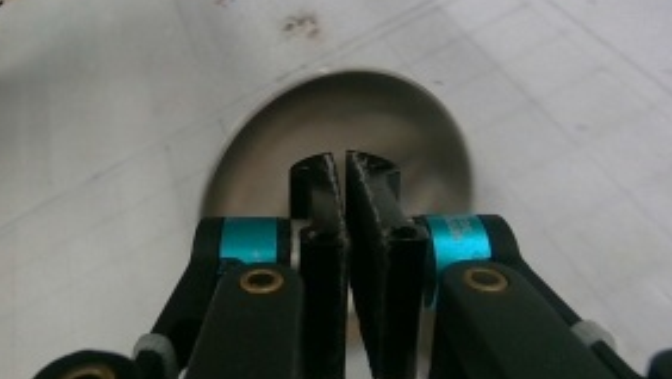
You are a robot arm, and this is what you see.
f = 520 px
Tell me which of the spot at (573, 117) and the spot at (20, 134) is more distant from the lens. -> the spot at (20, 134)
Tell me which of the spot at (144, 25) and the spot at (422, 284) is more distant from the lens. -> the spot at (144, 25)
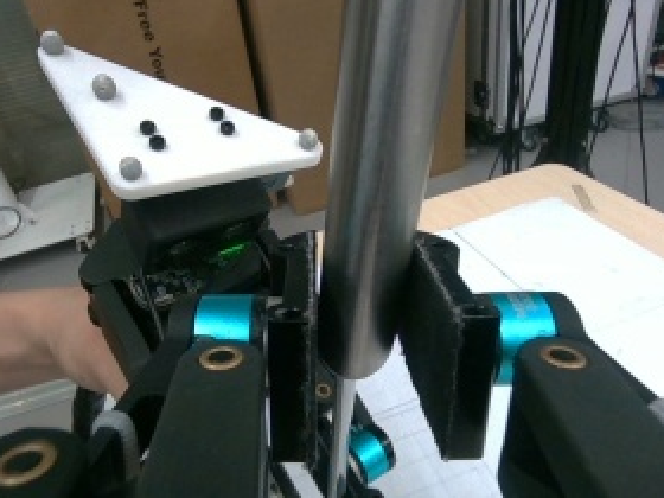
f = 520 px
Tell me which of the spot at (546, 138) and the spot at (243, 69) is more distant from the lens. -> the spot at (243, 69)
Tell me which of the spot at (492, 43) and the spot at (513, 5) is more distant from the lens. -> the spot at (492, 43)
